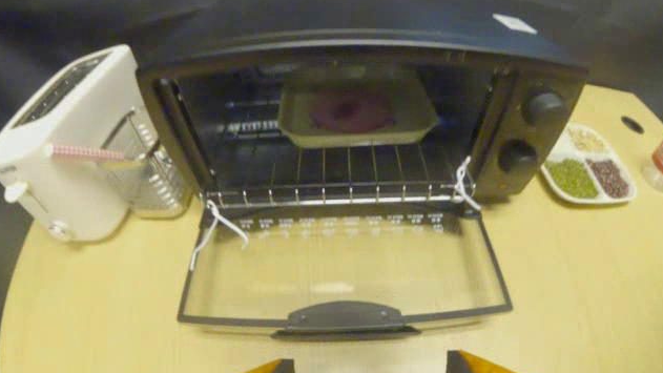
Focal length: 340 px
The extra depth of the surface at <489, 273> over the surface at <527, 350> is 6 centimeters.
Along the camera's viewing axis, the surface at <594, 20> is 41 centimeters out.
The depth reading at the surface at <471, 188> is 28 centimeters.
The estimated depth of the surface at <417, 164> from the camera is 32 centimeters.
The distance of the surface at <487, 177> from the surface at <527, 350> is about 20 centimeters.
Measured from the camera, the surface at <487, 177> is 30 centimeters away.
